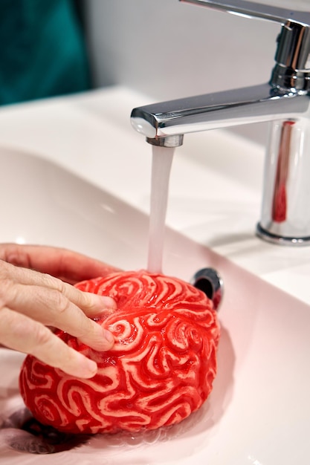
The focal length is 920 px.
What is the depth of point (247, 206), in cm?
78.7
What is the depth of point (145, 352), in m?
0.59
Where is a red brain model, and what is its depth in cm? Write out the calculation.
Position in the image: (136, 361)
Edge pixels: (41, 422), (212, 306)
Size in pixels = sqrt((212 - 41)^2 + (422 - 306)^2) = 207 px
Actual size ≈ 13.5 cm
Depth = focal length * actual size / size in pixels = 920 * 13.5 / 207 = 60.0 cm
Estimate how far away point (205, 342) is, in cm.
61.2
